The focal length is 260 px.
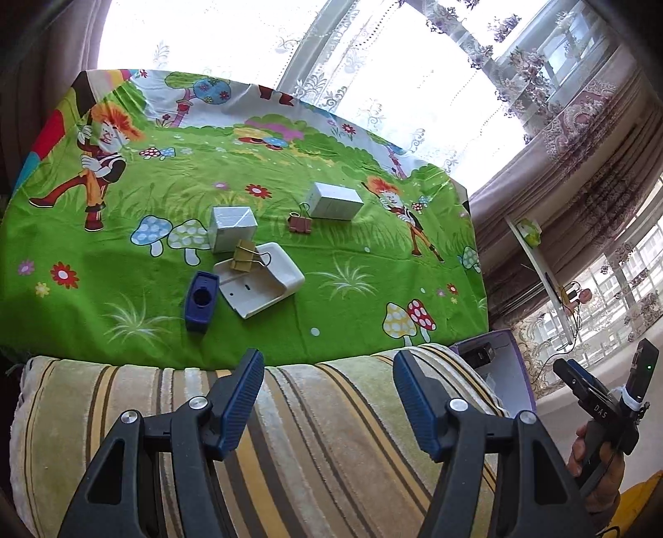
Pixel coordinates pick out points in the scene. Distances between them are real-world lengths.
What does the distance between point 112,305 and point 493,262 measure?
1.888m

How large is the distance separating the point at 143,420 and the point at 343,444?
0.386ft

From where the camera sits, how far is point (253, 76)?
20.07 inches

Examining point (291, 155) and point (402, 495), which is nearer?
point (402, 495)

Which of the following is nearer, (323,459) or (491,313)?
(323,459)

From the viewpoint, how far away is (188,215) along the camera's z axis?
0.886ft

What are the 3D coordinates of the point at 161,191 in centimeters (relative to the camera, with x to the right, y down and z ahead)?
(-21.6, -12.5, 26.7)

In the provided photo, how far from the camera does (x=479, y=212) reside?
3.157ft

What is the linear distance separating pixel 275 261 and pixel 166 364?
150 millimetres

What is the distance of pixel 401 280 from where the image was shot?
1.299 ft

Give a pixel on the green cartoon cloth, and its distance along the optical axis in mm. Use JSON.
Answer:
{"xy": [289, 174], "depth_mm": 420}

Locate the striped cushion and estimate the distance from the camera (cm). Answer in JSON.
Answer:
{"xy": [289, 414], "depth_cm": 14.6}

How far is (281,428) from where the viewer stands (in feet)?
0.446

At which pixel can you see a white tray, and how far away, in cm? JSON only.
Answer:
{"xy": [265, 285], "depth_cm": 26.5}

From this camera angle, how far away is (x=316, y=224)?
14.55 inches

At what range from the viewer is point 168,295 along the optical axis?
211mm

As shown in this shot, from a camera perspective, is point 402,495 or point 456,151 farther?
point 456,151

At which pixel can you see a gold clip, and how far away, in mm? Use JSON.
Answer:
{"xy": [245, 257], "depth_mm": 252}

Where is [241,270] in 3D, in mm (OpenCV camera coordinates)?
(-87, -17, 251)

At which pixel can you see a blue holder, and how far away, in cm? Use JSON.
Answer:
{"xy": [202, 299], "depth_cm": 20.6}

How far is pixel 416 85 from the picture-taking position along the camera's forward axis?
22.62 inches

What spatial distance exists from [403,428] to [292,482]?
3.39 inches

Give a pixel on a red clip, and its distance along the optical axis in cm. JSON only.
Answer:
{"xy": [300, 223], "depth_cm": 34.1}
